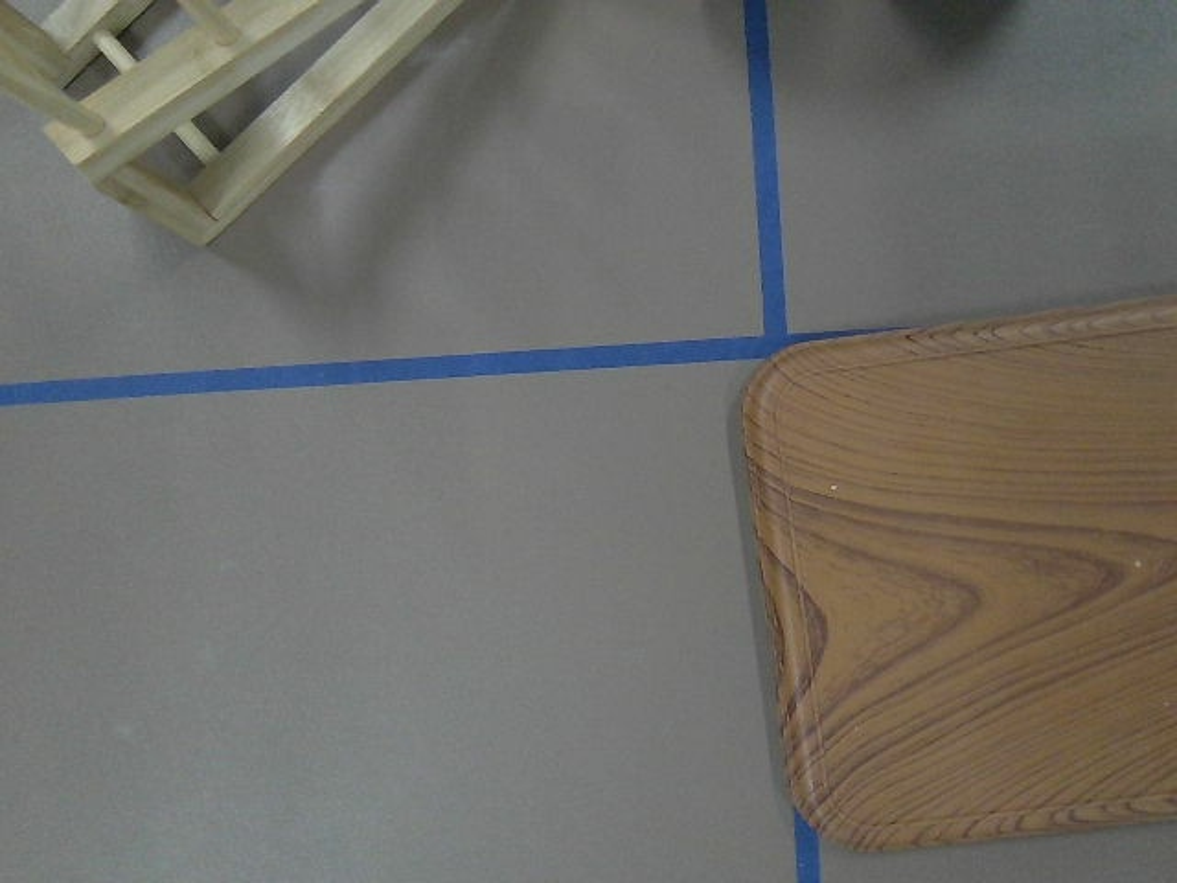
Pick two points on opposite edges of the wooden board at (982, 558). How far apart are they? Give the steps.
Actual size ~ 21.2 cm
Opposite edges: (956, 327), (1015, 835)
Size in the image = sqrt((1015 - 956)**2 + (835 - 327)**2) = 511 px
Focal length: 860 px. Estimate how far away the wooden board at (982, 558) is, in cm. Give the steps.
Depth = focal length * actual size / size in the image = 860 * 21.2 / 511 = 35.7 cm
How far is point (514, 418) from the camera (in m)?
0.379
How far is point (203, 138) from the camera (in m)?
0.378
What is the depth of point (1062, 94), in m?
0.369
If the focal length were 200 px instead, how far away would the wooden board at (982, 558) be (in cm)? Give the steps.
Depth = focal length * actual size / size in the image = 200 * 21.2 / 511 = 8.3 cm
